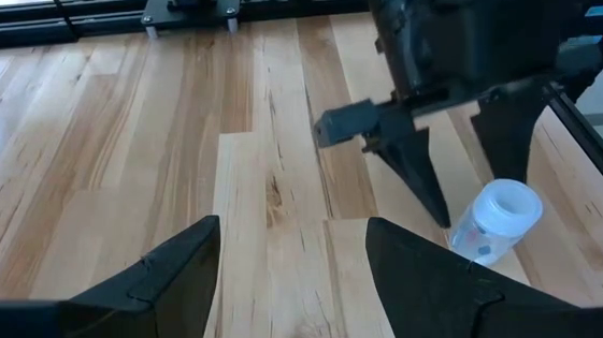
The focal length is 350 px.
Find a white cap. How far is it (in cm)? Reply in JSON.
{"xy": [508, 207], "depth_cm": 20.9}
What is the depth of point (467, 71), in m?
0.19
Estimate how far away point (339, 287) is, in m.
0.25
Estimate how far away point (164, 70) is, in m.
0.42
